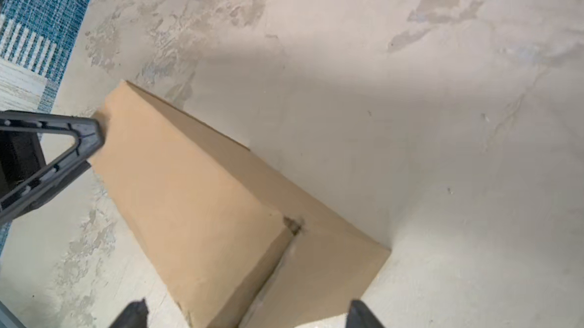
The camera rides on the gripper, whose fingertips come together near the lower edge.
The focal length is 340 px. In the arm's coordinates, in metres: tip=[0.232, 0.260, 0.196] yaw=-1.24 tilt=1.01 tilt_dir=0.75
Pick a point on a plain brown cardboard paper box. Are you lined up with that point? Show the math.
Plain brown cardboard paper box: pixel (265, 264)
Going straight down, the gripper lands at: (381, 305)
Offset right in the image ≈ -0.004 m
Offset up in the image ≈ 0.016 m
Image right, in the arm's axes = (cos(yaw), sin(yaw)) = (cos(-1.24), sin(-1.24)) = (0.325, -0.946)
Image up, in the arm's axes = (-sin(yaw), cos(yaw)) = (0.946, 0.325)
Move = offset right × image right + offset up × image up = -0.004 × (0.325, -0.946) + 0.016 × (0.946, 0.325) = (0.014, 0.009) m
Target = tip + move = (0.232, 0.260) + (0.014, 0.009) = (0.246, 0.269) m
Length of the move = √(0.014² + 0.009²) = 0.017 m
Lined up (within 0.02 m)? 0.017 < 0.02, so yes
